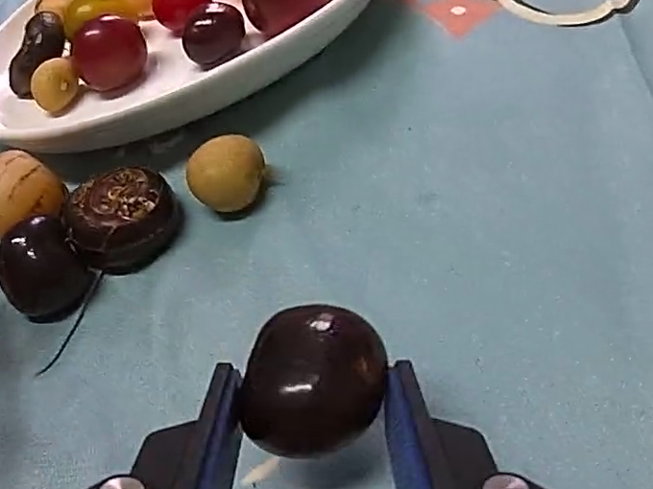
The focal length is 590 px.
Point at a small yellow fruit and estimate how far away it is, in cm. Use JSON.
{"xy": [225, 174], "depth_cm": 19.6}
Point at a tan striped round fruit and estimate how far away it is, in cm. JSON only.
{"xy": [16, 187], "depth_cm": 20.0}
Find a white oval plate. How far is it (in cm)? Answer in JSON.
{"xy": [171, 96], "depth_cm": 20.9}
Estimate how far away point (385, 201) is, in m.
0.192
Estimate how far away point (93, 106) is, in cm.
27.7
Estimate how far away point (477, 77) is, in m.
0.225
